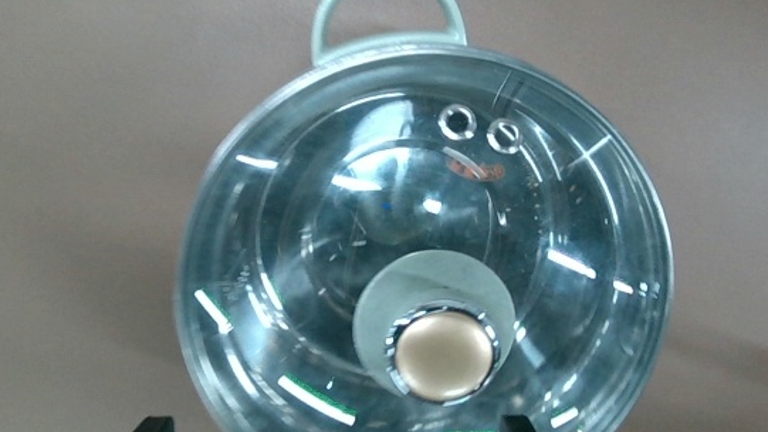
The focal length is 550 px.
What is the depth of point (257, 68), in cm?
37.0
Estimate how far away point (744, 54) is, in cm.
39.0
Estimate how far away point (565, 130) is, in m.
0.279
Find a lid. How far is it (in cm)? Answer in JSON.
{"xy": [428, 255], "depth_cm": 24.4}
